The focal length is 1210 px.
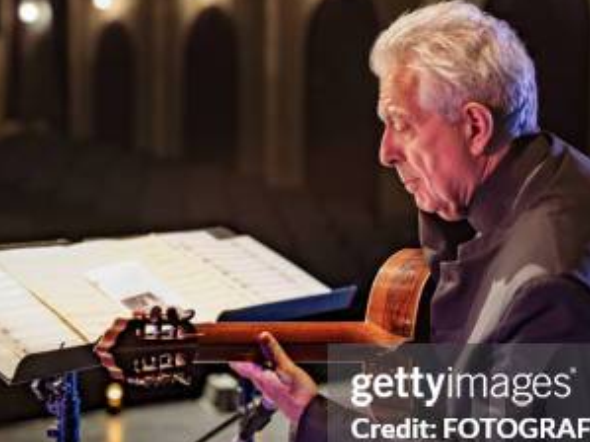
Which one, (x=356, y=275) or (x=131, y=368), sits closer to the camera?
(x=131, y=368)

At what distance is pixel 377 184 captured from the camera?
10.5 metres

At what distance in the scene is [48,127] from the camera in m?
16.5

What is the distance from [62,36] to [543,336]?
1526cm

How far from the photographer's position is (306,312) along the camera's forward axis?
238cm

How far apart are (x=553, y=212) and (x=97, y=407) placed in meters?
3.76

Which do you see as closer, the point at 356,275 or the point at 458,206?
the point at 458,206

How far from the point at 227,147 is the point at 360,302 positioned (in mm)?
5670

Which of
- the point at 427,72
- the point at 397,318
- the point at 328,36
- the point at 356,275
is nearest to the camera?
the point at 427,72

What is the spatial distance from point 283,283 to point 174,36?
11.5 metres

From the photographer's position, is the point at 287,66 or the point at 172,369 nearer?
the point at 172,369

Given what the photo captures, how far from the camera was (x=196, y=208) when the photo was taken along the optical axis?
895 cm

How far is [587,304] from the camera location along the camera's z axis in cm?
145

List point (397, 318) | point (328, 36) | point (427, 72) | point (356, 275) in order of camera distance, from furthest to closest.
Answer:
point (328, 36), point (356, 275), point (397, 318), point (427, 72)

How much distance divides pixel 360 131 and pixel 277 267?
27.2ft

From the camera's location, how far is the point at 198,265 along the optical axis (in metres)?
2.34

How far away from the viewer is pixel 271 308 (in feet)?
7.40

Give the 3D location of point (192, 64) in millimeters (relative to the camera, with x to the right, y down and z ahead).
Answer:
(-1123, -1713, 13269)

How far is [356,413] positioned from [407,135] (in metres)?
0.39

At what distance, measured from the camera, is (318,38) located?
11.1 m

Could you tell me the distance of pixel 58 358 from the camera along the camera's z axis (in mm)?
1892

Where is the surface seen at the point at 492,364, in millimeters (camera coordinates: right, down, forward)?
(241, 176, 1502)

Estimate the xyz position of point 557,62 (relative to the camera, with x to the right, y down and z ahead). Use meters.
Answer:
(1.84, -1.12, 8.71)
